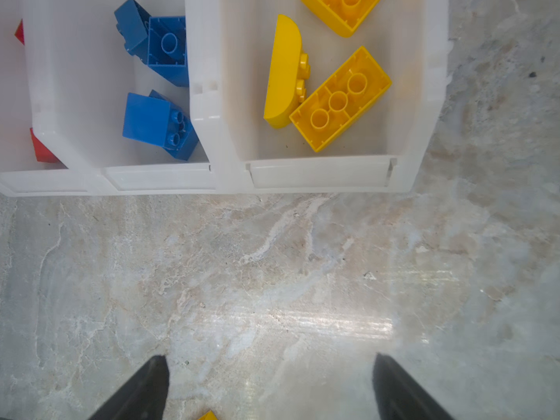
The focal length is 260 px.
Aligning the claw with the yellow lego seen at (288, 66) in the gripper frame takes 1 centimetre right and 10 centimetres up.
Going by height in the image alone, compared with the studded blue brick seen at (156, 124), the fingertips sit lower.
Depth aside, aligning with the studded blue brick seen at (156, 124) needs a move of 9 centimetres left and 6 centimetres up.
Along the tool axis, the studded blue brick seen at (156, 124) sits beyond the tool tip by 15 centimetres.
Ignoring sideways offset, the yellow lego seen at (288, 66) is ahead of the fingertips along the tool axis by 14 centimetres.
